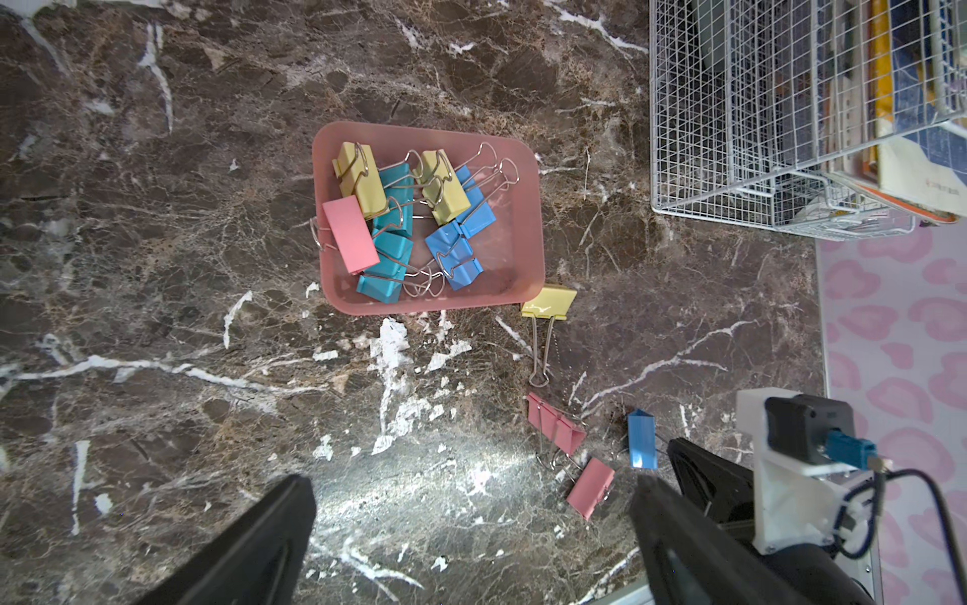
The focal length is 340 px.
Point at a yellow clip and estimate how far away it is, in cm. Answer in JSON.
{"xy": [360, 183], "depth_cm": 25.4}
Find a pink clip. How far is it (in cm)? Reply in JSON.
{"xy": [344, 215], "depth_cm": 24.9}
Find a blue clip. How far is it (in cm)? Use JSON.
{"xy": [639, 419], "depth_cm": 36.7}
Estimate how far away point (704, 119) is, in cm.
42.9
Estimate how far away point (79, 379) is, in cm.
22.1
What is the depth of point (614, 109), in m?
0.38
